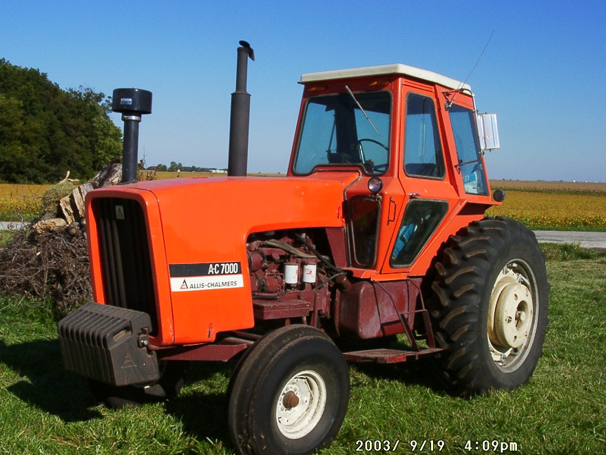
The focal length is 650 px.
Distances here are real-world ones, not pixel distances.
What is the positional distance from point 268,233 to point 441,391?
1.90 metres

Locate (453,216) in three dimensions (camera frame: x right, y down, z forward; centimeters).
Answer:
(121, -9, 526)

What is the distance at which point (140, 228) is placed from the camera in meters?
3.78

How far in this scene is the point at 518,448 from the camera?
393 centimetres

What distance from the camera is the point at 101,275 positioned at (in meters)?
4.12

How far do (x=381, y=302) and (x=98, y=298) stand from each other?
1985 millimetres

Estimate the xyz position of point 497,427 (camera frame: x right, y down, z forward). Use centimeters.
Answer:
(127, 130, 427)

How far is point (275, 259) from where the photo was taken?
14.3ft

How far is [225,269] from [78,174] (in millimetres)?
50302

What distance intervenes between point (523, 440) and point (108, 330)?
8.39ft

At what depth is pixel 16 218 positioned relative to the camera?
956cm

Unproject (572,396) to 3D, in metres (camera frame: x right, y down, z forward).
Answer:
(1.99, 1.25, 4.84)

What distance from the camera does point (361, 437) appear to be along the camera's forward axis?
161 inches

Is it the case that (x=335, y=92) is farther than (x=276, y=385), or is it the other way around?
(x=335, y=92)

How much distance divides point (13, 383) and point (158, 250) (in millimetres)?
2318

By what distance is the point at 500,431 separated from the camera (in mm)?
4193

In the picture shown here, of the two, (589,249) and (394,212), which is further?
(589,249)

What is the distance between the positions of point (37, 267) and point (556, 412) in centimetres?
546

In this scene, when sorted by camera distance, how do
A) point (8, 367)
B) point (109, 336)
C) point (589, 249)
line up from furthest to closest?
point (589, 249) → point (8, 367) → point (109, 336)

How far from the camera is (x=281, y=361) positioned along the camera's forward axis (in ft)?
11.9

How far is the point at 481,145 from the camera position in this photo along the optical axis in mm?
5567

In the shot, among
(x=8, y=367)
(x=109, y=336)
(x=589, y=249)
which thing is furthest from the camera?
(x=589, y=249)
